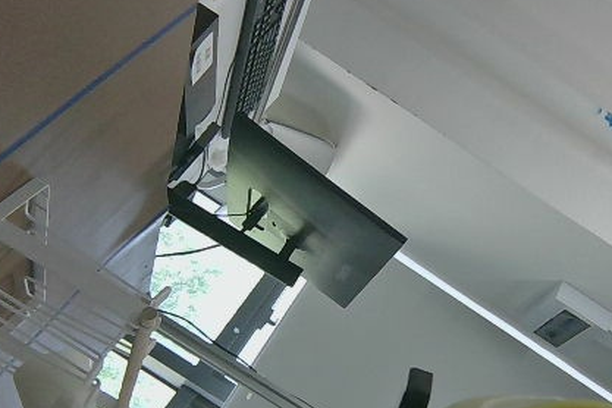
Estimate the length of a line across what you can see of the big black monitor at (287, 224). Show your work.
Actual size ≈ 31.1 cm
Opposite edges: (227, 178), (366, 284)
Size in the image = √((366 - 227)² + (284 - 178)²) = 175 px
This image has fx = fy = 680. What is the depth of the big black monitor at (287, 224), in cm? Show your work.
Depth = focal length · actual size / size in the image = 680 · 31.1 / 175 = 120.8 cm
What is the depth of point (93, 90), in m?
0.64
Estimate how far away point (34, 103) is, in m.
0.57
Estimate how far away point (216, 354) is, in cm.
135.2
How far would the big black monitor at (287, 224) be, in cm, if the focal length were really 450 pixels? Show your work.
Depth = focal length · actual size / size in the image = 450 · 31.1 / 175 = 80.0 cm
